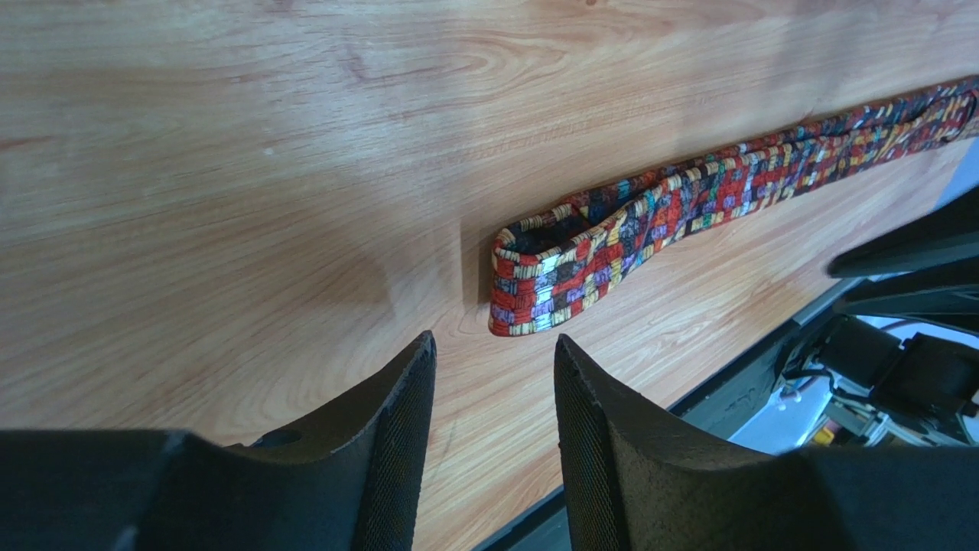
[request] Can you tell me the distance from the gripper's fingers to the fabric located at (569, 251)?
A. 4 centimeters B. 2 centimeters C. 1 centimeter D. 7 centimeters
[reply] A.
